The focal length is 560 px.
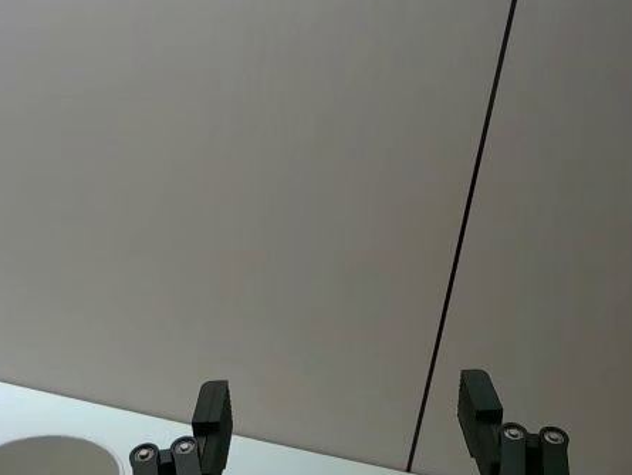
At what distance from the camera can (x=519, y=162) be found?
46.8 centimetres

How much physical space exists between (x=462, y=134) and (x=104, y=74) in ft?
1.06

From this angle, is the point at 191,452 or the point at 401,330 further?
the point at 401,330

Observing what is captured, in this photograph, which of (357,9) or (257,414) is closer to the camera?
(357,9)

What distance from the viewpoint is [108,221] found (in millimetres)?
539

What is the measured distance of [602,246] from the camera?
472mm

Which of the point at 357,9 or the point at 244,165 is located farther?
the point at 244,165

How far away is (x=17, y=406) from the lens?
55.9 centimetres

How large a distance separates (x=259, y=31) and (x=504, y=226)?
10.65 inches

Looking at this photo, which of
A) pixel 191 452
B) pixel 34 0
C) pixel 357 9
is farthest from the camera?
pixel 34 0

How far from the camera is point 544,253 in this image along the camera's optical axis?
483 millimetres

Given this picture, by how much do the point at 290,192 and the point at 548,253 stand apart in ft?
0.77

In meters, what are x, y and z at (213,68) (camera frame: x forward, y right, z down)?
(0.489, -0.089, -0.148)

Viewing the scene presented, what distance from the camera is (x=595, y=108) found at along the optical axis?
1.461 feet

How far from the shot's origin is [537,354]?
1.662ft

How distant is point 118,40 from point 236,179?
160 millimetres

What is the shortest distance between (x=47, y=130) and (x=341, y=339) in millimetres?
338

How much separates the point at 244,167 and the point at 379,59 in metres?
0.15

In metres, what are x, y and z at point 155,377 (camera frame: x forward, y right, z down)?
(0.575, -0.163, 0.142)

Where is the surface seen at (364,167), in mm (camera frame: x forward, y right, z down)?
(490, 43, -62)

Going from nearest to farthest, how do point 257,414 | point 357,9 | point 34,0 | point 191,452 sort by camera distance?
point 191,452
point 357,9
point 34,0
point 257,414

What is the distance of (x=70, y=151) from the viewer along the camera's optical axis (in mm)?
527

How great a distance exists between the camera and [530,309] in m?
0.50
